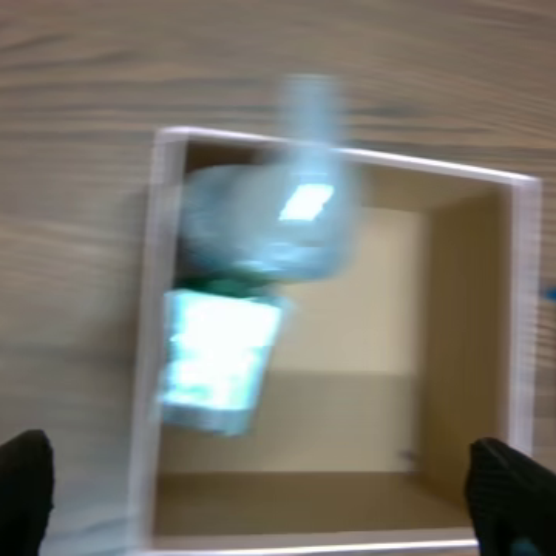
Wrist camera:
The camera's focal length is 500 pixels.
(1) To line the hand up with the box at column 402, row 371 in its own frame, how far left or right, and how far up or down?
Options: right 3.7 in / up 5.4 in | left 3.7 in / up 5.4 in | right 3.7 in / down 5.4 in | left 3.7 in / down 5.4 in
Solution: right 3.7 in / down 5.4 in
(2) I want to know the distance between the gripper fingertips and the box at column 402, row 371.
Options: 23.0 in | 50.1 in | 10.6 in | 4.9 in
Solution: 10.6 in
